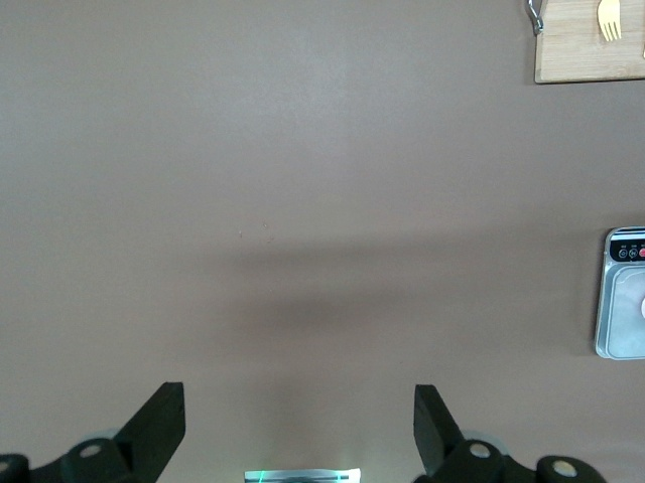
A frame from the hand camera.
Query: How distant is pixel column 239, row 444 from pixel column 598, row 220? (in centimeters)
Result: 65.2
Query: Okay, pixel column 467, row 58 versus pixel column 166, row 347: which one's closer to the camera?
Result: pixel column 467, row 58
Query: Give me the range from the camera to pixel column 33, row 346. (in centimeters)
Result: 59.9
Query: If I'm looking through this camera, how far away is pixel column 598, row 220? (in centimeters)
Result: 55.9
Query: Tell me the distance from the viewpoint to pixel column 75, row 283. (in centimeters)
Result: 57.7
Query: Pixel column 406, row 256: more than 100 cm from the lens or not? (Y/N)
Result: N
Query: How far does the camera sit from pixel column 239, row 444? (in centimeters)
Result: 63.8
